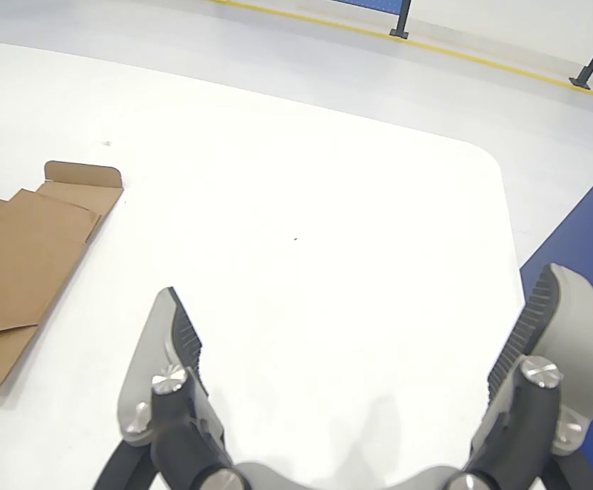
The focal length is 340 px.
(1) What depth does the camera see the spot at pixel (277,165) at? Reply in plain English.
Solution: 40.8 centimetres or so.
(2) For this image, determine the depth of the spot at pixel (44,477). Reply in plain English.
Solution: I'd say 20.1 centimetres.
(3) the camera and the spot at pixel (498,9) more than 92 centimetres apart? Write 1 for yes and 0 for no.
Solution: 1
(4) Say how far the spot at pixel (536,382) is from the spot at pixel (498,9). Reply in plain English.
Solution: They're about 309.8 centimetres apart.
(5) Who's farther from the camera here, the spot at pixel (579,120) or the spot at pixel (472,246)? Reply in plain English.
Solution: It's the spot at pixel (579,120).
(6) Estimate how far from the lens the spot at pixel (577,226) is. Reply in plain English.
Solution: About 35.9 centimetres from the camera.
